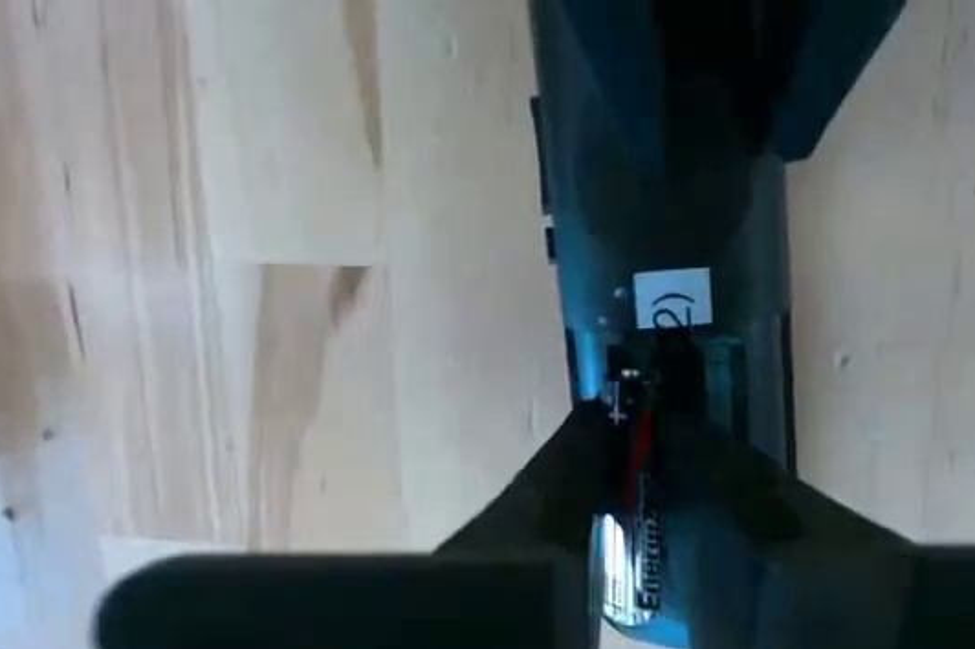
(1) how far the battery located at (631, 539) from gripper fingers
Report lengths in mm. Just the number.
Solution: 21
